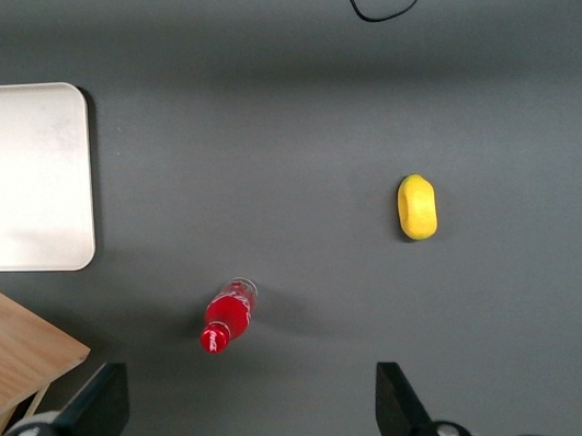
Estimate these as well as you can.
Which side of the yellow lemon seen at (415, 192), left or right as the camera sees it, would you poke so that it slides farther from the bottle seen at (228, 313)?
Left.
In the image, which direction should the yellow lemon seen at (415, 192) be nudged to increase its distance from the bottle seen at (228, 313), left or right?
Right.
